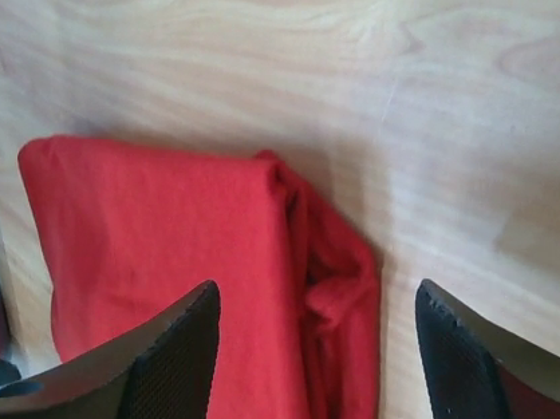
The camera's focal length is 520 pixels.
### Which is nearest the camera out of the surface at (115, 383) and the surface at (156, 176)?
The surface at (115, 383).

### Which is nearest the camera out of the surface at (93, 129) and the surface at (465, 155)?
The surface at (465, 155).

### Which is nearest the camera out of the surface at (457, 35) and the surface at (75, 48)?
The surface at (457, 35).

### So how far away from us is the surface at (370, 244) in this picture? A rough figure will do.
Approximately 19 cm.

